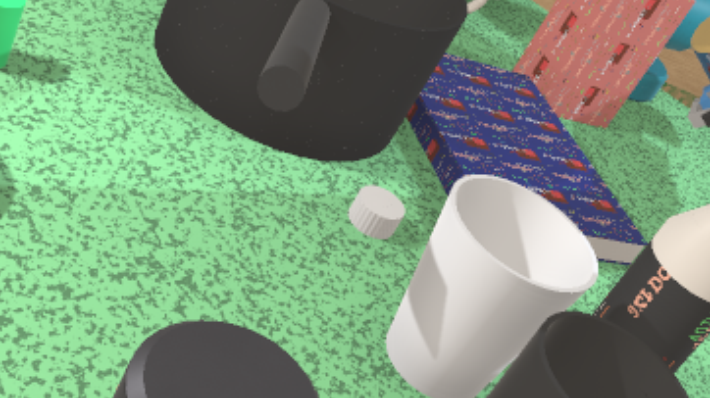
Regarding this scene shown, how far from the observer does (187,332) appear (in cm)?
32.0

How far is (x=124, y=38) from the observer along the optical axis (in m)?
0.682

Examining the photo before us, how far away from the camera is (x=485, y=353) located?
20.02 inches

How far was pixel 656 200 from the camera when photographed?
34.19 inches

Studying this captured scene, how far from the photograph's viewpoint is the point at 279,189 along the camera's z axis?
2.050 ft

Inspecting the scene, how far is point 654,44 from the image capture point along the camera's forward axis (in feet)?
2.913

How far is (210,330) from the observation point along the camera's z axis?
325mm

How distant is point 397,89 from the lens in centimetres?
65.6

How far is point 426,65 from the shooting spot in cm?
66.0
